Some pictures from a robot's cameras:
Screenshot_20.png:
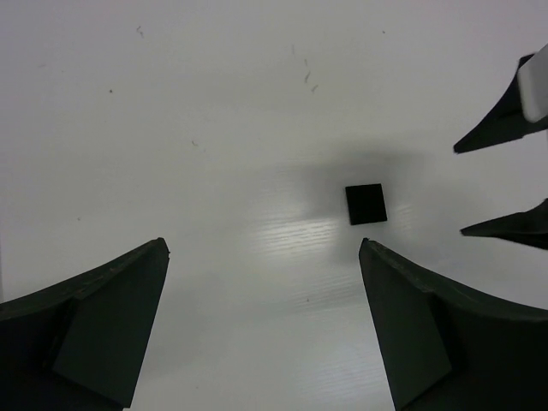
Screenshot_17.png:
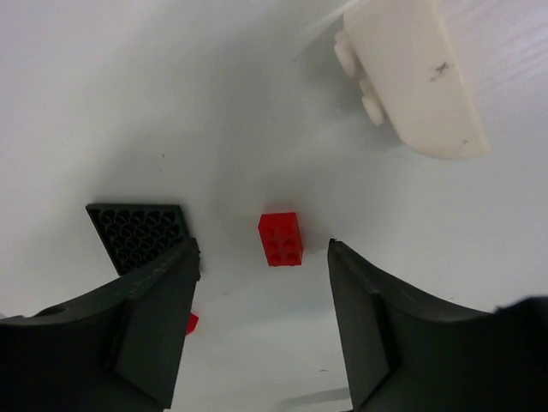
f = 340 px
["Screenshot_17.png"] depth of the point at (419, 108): 0.085 m.
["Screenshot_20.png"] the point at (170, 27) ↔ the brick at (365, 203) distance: 0.318 m.
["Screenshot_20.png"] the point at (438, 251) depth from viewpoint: 0.426 m.
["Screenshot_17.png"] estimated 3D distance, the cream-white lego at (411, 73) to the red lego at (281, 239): 0.088 m.
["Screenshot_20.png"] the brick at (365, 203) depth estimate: 0.414 m.
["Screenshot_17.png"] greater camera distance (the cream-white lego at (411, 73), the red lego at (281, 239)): The red lego.
